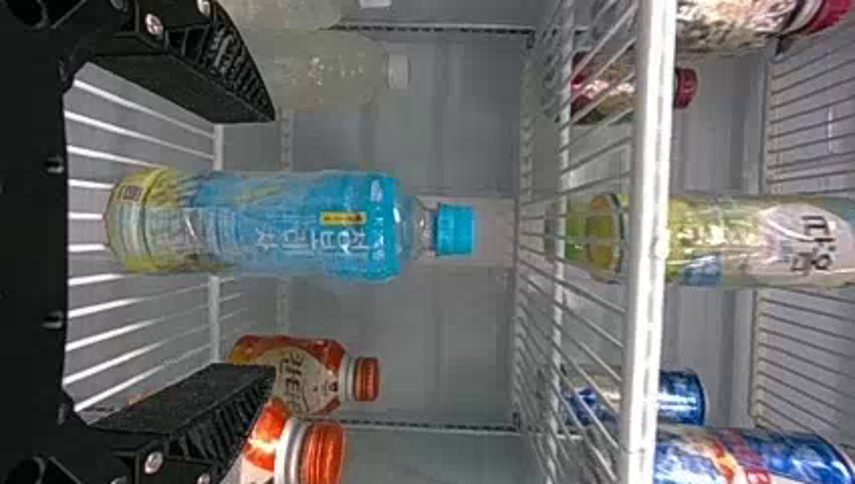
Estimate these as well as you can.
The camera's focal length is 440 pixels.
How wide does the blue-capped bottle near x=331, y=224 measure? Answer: 5.8 centimetres
